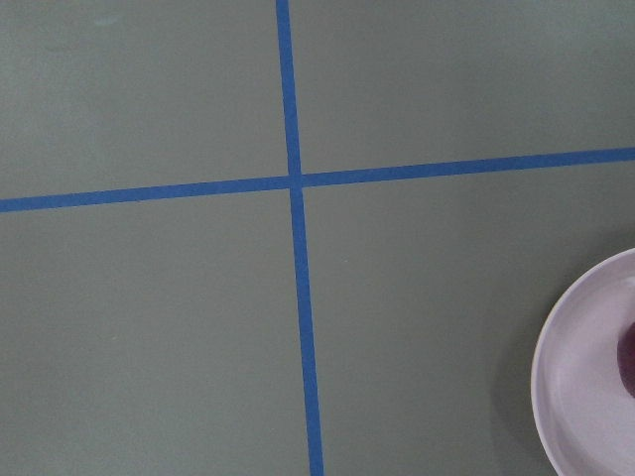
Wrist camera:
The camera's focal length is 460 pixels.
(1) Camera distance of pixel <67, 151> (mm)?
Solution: 359
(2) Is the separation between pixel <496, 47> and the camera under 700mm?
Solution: yes
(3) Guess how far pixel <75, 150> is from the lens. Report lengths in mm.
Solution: 359
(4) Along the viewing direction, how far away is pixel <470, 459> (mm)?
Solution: 336
